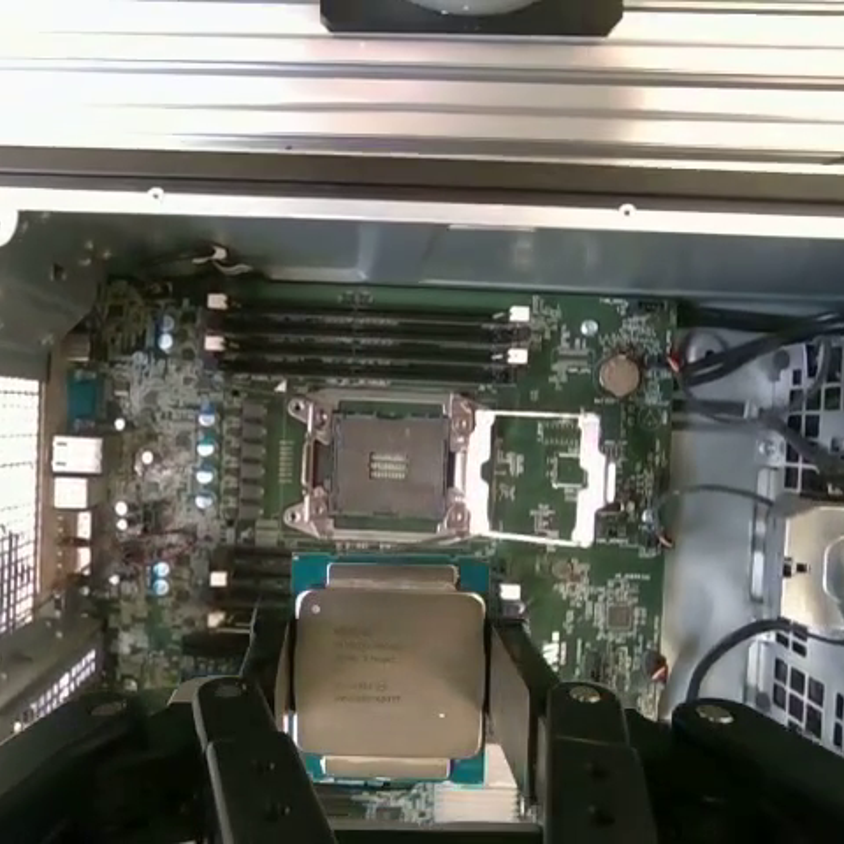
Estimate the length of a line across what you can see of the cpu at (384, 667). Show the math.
Real span ≈ 5.1 cm
Edge pixels: (384, 558), (384, 781)
Apparent span = 781 − 558 = 223 px
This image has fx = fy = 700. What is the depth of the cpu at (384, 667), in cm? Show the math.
Depth = focal length × real span / apparent span = 700 × 5.1 / 223 = 16.0 cm
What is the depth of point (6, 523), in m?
0.291
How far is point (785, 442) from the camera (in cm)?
35.5
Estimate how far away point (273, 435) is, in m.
0.354
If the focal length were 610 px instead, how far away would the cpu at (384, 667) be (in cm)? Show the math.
Depth = focal length × real span / apparent span = 610 × 5.1 / 223 = 14.0 cm
